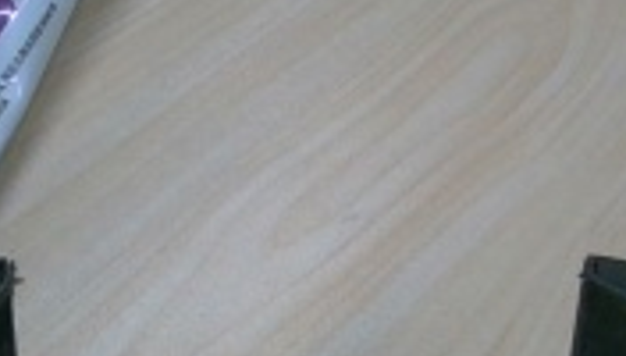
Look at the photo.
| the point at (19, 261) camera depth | 6.0 in |
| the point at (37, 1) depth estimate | 6.7 in |
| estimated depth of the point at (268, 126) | 7.4 in |
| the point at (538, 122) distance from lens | 8.0 in |
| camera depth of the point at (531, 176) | 7.6 in |
